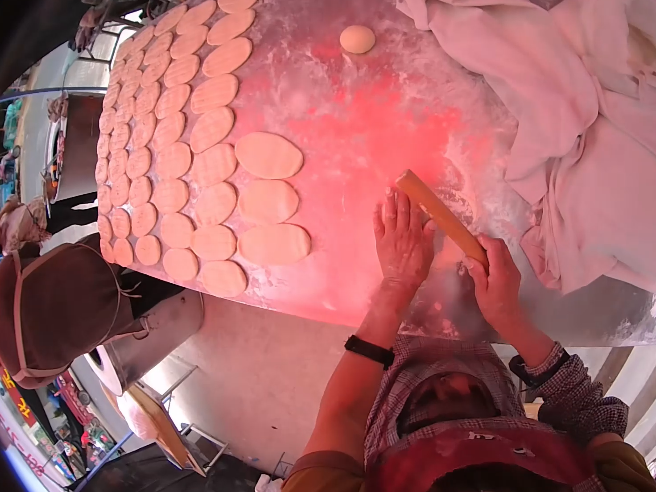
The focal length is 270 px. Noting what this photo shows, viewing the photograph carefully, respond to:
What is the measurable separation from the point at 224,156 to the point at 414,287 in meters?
0.440

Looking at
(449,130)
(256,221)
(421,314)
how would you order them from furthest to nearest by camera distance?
(256,221)
(421,314)
(449,130)

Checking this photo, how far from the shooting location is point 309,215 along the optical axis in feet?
1.578

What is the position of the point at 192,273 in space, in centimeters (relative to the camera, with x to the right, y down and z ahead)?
(-33.8, 6.3, 61.3)

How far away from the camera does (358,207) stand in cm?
45.5

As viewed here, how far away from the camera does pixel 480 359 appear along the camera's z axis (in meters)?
0.509

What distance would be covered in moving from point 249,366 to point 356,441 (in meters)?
1.927

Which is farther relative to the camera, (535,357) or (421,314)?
(421,314)

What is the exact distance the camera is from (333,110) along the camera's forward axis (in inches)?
16.98

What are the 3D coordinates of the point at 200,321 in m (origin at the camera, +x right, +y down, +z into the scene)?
(-0.998, 0.550, 1.874)

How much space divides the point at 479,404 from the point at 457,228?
311 mm

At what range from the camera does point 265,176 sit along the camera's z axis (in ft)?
1.611

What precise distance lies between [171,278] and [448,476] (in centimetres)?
73.0

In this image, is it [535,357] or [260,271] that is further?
[260,271]

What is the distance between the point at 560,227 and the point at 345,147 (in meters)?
0.375

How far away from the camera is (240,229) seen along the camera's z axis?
539 mm

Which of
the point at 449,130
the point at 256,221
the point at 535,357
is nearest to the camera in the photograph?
the point at 535,357

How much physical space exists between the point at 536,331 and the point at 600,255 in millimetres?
191

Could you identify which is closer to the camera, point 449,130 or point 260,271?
point 449,130

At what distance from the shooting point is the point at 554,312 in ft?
1.180

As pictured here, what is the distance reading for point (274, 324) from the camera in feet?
5.397

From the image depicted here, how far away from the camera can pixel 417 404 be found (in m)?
0.405

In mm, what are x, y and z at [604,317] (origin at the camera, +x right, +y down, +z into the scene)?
(539, 142, 316)
